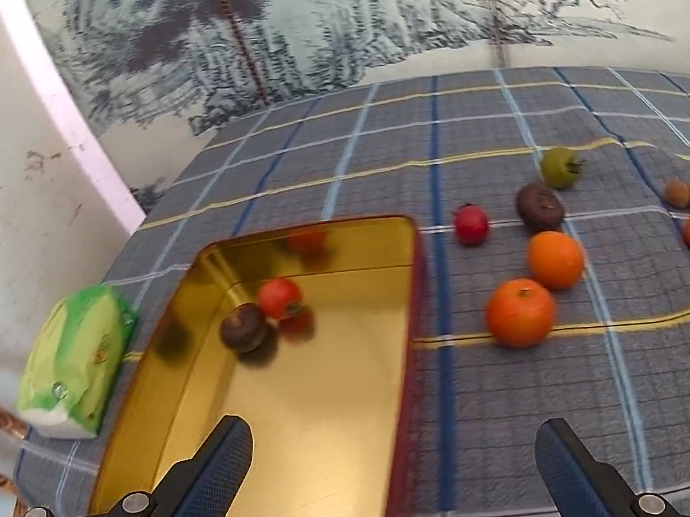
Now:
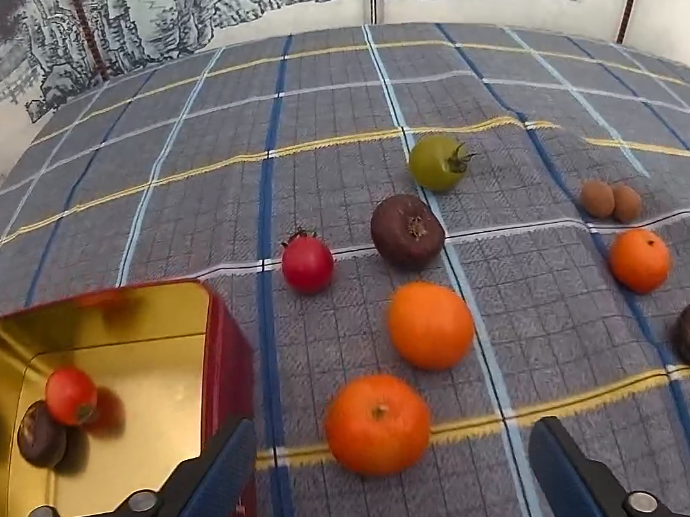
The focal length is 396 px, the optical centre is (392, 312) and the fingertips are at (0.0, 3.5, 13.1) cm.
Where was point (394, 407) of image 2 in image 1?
[534, 290]
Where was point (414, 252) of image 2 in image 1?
[545, 219]
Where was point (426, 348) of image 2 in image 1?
[555, 270]
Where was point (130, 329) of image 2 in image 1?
[325, 264]
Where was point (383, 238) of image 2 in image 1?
[523, 210]
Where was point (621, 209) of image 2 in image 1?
out of view
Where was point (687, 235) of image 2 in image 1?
out of view
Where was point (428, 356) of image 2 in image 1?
[556, 275]
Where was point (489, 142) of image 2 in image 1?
[597, 156]
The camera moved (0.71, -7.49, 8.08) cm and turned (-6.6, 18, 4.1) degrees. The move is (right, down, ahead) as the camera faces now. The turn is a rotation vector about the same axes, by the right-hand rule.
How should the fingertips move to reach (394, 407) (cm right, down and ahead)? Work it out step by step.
In image 1: (534, 290)
Lens distortion: small
Without the rotation = (534, 290) rotated by (6.6, -18, -4.1) degrees = (401, 241)
Parallax in y = 241 - 407 = -166 px
Pixels from centre = 241 - 312 = -71 px
Depth = (focal length * move down - pixels from centre * move ahead) / parallax = (396 * (-7.49) - (-71) * 8.08) / (-166) = (-2966.04 - (-573.68)) / (-166) = -2392.36 / (-166) = 14.4 cm
Right of the camera = (x - centre x) * depth / focal length = (394 - 392) * 14.4 / 396 = 0.1 cm
Down from the camera = (y - centre y) * depth / focal length = (407 - 312) * 14.4 / 396 = 3.5 cm
Offset = (right, down, depth) - fingertips = (0.1, 3.5, 14.4) - (0.0, 3.5, 13.1) = (0.1, 0.0, 1.3) cm
Is that point where the fingertips would close? maybe
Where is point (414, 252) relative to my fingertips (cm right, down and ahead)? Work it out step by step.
In image 1: (545, 219)
Lens distortion: too large to triangulate
Estimated depth: about 19.7 cm
Right of the camera = (x - centre x) * depth / focal length = (414 - 392) * 19.7 / 396 = 1.1 cm
Down from the camera = (y - centre y) * depth / focal length = (252 - 312) * 19.7 / 396 = -3.0 cm
Offset = (right, down, depth) - fingertips = (1.1, -3.0, 19.7) - (0.0, 3.5, 13.1) = (1.1, -6.5, 6.6) cm
Is that point where the fingertips would close? no
